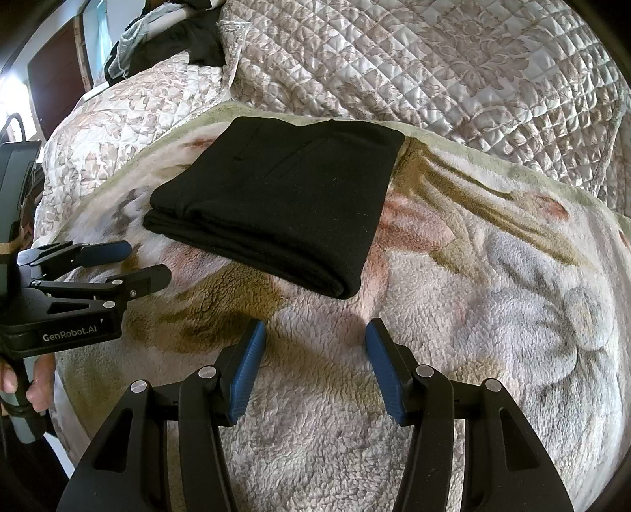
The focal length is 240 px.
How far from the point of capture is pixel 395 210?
178 mm

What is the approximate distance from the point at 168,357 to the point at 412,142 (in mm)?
324

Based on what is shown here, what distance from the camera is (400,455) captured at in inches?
2.85

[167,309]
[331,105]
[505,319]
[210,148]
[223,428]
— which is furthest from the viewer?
[331,105]

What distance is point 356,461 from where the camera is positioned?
7.3cm

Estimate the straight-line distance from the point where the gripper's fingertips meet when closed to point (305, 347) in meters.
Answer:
0.019

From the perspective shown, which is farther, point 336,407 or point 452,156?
point 452,156

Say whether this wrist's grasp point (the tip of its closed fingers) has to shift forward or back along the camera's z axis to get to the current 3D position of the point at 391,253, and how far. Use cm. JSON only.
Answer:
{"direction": "forward", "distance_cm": 2.1}

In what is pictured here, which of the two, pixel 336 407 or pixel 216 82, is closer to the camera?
pixel 336 407

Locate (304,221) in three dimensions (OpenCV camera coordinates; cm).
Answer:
(-0.5, -2.2, 12.8)

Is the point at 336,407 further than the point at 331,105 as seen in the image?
No

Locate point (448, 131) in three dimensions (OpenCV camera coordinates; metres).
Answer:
(0.218, -0.215, 0.305)

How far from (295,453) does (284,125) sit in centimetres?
28.3

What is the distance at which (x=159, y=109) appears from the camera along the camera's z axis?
0.306m

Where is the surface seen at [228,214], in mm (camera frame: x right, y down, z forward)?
(-52, -30, 139)

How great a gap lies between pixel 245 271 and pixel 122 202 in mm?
224

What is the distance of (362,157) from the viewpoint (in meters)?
0.168

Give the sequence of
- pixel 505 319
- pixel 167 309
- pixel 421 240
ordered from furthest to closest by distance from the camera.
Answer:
pixel 421 240
pixel 167 309
pixel 505 319

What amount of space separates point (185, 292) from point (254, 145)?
162 millimetres

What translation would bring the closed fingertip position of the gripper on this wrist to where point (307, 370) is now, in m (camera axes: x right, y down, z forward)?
(-0.004, 0.013, -0.025)

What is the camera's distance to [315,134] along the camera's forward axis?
8.56 inches

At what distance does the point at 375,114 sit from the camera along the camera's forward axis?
0.347 metres

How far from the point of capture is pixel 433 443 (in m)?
0.043

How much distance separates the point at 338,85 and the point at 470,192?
298 millimetres

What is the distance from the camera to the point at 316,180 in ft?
0.502

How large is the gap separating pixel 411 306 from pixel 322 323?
1.99 inches

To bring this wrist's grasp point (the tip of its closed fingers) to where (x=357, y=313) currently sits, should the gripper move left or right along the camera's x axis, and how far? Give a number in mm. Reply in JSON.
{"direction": "right", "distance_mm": 21}
